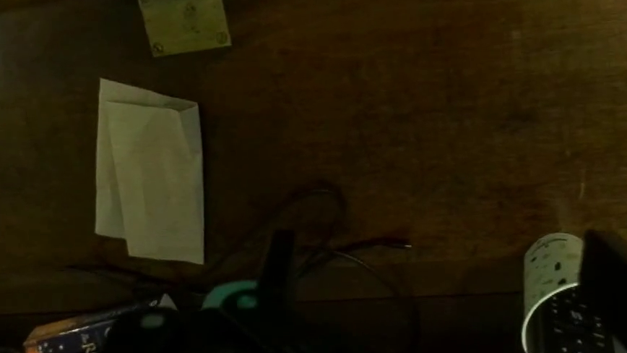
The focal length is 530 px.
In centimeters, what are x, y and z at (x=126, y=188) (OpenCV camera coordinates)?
(-19.6, 1.3, 57.0)

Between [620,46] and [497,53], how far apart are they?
93 mm

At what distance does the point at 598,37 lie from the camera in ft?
1.33

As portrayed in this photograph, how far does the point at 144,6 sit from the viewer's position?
0.49 meters

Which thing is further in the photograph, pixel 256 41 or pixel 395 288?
pixel 395 288

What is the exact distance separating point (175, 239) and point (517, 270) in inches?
13.94

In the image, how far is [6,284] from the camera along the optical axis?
0.67 meters

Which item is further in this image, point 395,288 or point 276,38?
point 395,288

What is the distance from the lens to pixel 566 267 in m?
0.40

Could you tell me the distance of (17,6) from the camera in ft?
1.72

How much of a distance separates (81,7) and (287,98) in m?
0.21

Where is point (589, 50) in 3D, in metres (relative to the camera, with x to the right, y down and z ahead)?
(0.220, -0.101, 0.412)

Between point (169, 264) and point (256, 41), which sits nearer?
point (256, 41)

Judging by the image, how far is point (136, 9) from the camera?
495 millimetres

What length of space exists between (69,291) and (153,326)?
60.7cm

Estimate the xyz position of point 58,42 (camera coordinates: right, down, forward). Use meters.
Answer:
(-0.245, -0.129, 0.526)

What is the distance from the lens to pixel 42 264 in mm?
641

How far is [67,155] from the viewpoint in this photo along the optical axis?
1.886 ft

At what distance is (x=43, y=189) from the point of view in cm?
59.9

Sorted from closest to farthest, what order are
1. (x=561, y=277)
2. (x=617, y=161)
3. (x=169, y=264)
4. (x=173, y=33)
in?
(x=561, y=277) → (x=617, y=161) → (x=173, y=33) → (x=169, y=264)

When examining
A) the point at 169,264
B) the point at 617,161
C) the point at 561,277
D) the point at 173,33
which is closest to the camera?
the point at 561,277

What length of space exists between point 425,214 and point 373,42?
0.17 metres

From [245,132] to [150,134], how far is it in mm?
99
